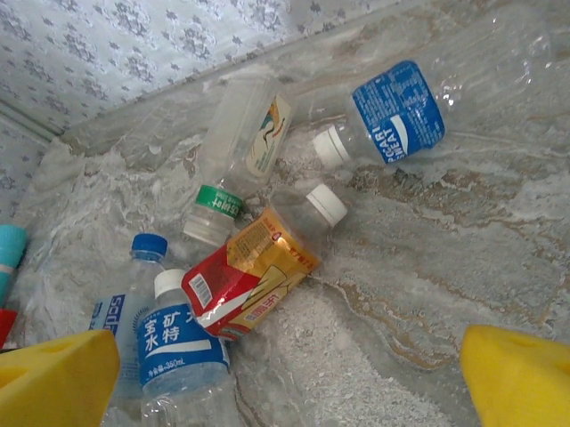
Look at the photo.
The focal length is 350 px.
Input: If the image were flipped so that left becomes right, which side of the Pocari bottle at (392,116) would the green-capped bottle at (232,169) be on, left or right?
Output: Right.
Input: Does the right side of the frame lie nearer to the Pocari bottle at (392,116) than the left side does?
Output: Yes.
